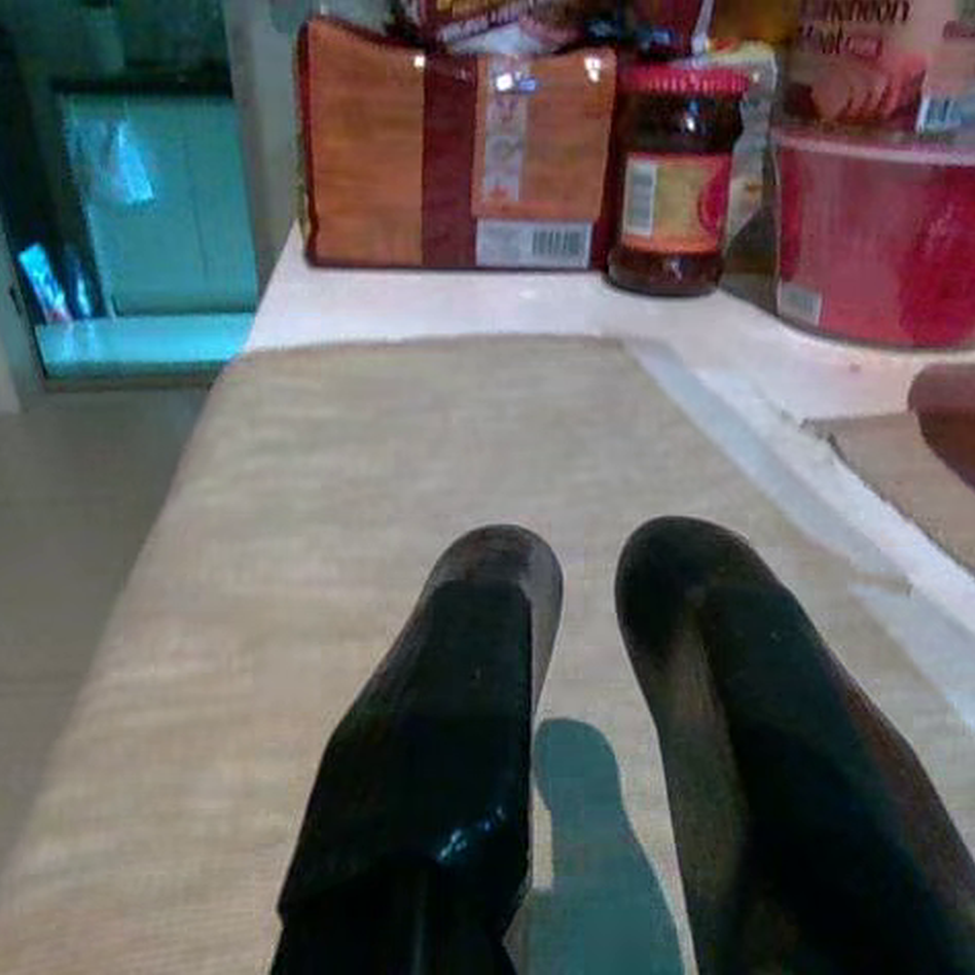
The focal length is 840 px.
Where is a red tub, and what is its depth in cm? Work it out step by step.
Position in the image: (899, 233)
Endpoints: (922, 345), (931, 142)
Size in pixels = sqrt((931 - 922)^2 + (345 - 142)^2) = 203 px
Real size ≈ 8.7 cm
Distance from the camera = focal length * real size / size in pixels = 840 * 8.7 / 203 = 36.0 cm
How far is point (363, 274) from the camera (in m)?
0.467
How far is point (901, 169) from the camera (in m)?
0.340
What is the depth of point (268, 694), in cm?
17.1
